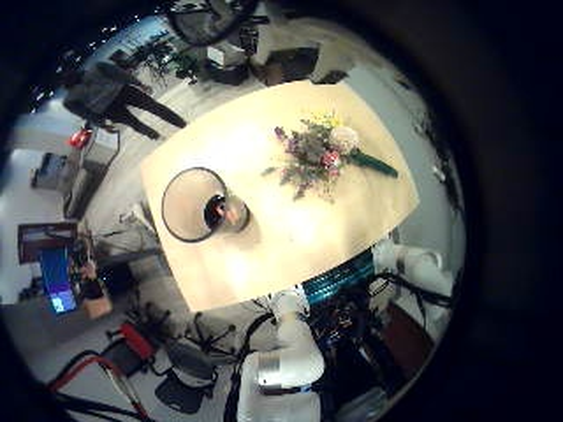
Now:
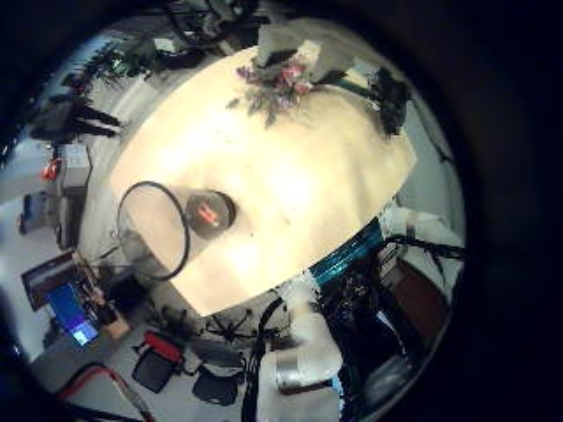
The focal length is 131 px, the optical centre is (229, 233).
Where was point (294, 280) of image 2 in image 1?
[286, 293]
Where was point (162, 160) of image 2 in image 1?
[197, 163]
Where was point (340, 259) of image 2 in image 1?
[331, 283]
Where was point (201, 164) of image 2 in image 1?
[230, 175]
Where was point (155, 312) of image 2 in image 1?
[138, 306]
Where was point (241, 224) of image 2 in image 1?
[251, 231]
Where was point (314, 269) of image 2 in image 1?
[305, 287]
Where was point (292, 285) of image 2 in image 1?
[283, 297]
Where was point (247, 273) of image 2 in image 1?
[245, 276]
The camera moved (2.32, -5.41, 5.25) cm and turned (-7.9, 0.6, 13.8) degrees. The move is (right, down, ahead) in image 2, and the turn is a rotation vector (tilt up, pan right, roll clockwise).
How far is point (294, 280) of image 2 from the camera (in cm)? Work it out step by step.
In image 1: (286, 293)
Lens distortion: too large to triangulate
Depth by eye ≈ 40.5 cm
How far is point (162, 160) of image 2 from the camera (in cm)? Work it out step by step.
In image 1: (197, 163)
Lens distortion: too large to triangulate
Depth by eye ≈ 37.1 cm
